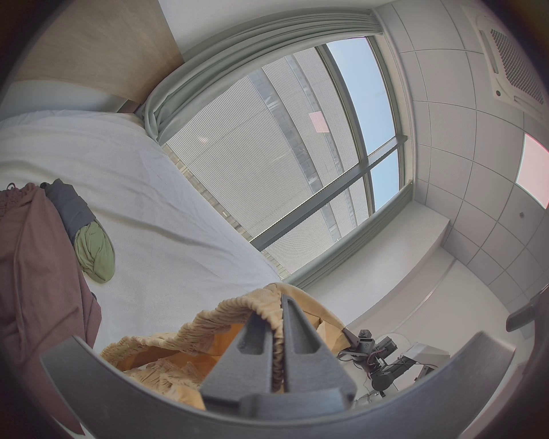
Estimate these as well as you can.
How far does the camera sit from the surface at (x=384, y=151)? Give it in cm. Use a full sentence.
The camera is separated from the surface at (x=384, y=151) by 155.1 centimetres.
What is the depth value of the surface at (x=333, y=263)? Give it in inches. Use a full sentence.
From where the picture was taken, the surface at (x=333, y=263) is about 78.2 inches away.
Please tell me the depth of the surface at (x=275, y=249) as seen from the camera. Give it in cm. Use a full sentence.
The surface at (x=275, y=249) is at a depth of 167.6 centimetres.
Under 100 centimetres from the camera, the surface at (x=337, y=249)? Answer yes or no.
No.
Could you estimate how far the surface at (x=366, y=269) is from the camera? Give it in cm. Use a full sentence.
The z-distance from the camera to the surface at (x=366, y=269) is 184.8 centimetres.
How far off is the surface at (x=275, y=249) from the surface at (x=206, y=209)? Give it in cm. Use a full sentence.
Measured in 3D, the distance from the surface at (x=206, y=209) to the surface at (x=275, y=249) is 92.9 centimetres.
